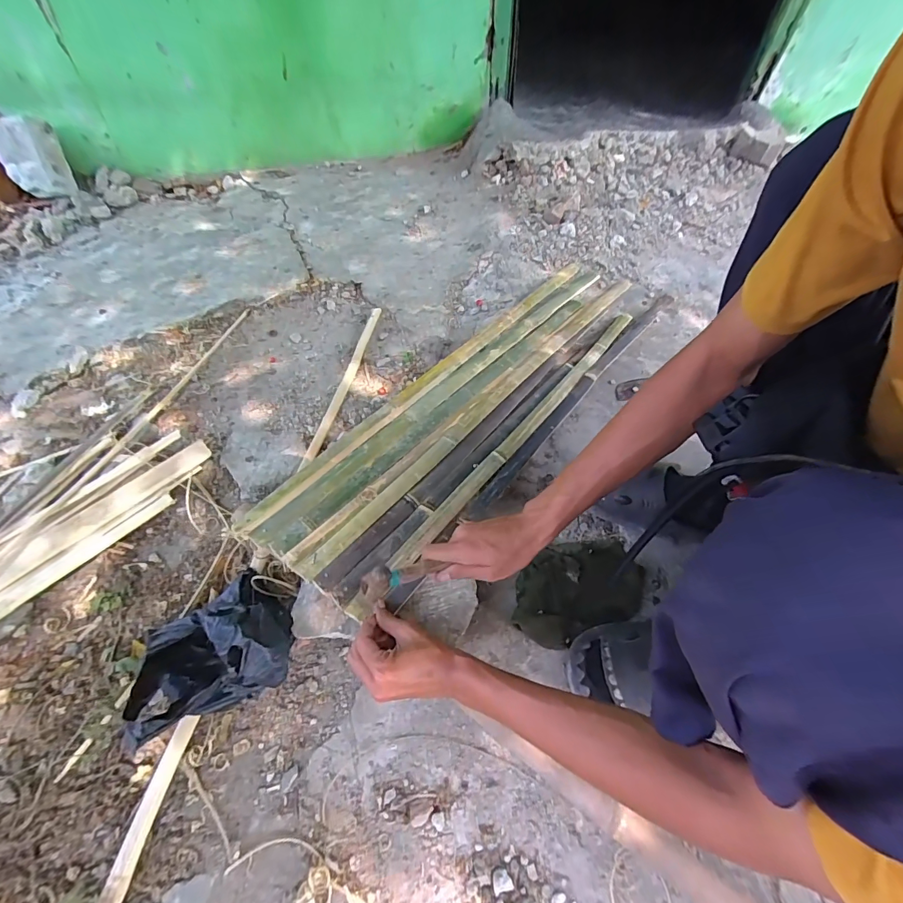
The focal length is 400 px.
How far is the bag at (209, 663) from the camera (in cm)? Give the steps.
Endpoints: (125, 704), (292, 621)
Physical size ≈ 24.1 cm
Apparent size = √((292 - 125)² + (704 - 621)²) = 186 px
Distance from the camera = focal length · physical size / apparent size = 400 · 24.1 / 186 = 51.8 cm
